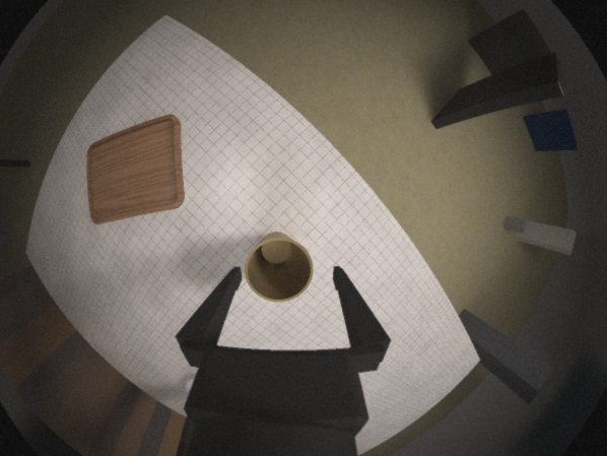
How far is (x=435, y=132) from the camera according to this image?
47.02 inches

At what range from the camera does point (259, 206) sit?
297mm

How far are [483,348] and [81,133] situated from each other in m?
2.33

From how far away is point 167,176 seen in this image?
266 mm

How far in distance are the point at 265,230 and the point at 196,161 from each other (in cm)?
14.4

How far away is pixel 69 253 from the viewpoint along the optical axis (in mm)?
245

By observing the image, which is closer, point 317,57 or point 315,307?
point 315,307

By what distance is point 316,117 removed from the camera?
1072 mm

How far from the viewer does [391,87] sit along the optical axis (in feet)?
3.62

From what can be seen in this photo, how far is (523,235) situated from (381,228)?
98.25 inches

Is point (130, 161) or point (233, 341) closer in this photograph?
point (130, 161)

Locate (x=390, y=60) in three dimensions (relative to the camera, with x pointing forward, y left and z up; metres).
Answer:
(1.071, -0.603, 1.159)

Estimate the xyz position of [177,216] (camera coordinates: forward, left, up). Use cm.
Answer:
(28.0, 18.8, 1.8)

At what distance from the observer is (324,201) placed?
0.31 meters

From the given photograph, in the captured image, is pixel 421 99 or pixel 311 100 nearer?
pixel 311 100

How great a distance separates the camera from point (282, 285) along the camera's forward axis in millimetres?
246

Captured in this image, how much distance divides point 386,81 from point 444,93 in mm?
551
